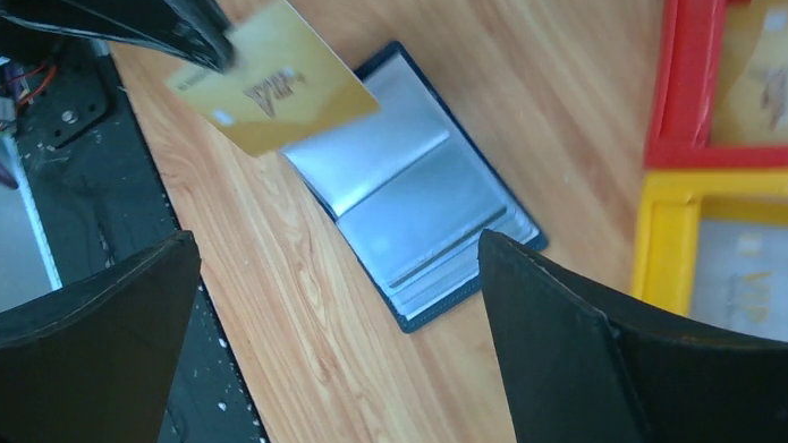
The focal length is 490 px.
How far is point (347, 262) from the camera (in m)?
0.33
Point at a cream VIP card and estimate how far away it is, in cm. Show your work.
Position in the image: (290, 92)
Opposite edges: (228, 35), (305, 137)
Span in pixels = sqrt((305 - 228)**2 + (137 - 35)**2) = 128 px
Actual span ~ 5.2 cm
Depth = focal length * actual span / span in pixels = 490 * 5.2 / 128 = 19.9 cm
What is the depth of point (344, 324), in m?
0.32
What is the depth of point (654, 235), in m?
0.24
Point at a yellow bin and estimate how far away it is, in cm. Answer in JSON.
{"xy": [771, 197], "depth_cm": 19.8}
